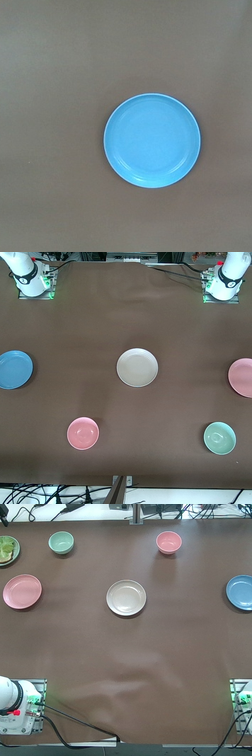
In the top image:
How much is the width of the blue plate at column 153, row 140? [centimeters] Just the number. 20.3
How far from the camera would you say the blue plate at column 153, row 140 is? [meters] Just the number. 0.585
